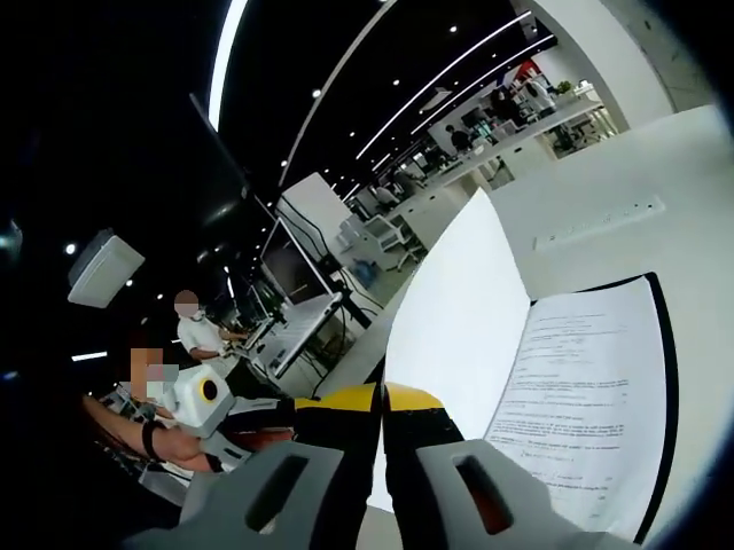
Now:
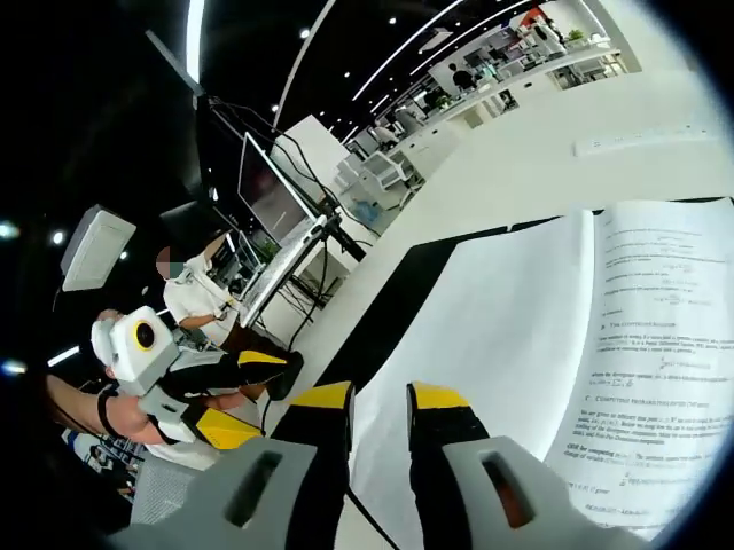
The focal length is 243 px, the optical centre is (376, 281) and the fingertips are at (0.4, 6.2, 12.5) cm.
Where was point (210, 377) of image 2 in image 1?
[266, 419]
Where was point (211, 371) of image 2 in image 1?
[267, 415]
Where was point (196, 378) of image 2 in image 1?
[251, 420]
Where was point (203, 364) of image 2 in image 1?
[259, 409]
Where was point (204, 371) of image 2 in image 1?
[260, 415]
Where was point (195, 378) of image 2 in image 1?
[250, 420]
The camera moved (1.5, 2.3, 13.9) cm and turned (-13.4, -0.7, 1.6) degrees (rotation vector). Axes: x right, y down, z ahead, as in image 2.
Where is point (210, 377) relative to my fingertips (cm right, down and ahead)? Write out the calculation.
Same point in image 1: (266, 419)
Lens distortion: too large to triangulate
Depth ≈ 17.2 cm
Right of the camera ≈ -15.4 cm
Down from the camera ≈ 8.9 cm
From the fingertips = (right, down, depth) - fingertips = (-15.4, 8.9, 17.2) - (0.4, 6.2, 12.5) = (-15.8, 2.7, 4.7) cm
Is that point where the fingertips would close? no
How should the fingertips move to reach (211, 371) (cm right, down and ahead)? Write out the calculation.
Same point in image 1: (267, 415)
Lens distortion: too large to triangulate
Depth ≈ 17.4 cm
Right of the camera ≈ -15.2 cm
Down from the camera ≈ 8.4 cm
From the fingertips = (right, down, depth) - fingertips = (-15.2, 8.4, 17.4) - (0.4, 6.2, 12.5) = (-15.6, 2.2, 4.9) cm
Is that point where the fingertips would close? no
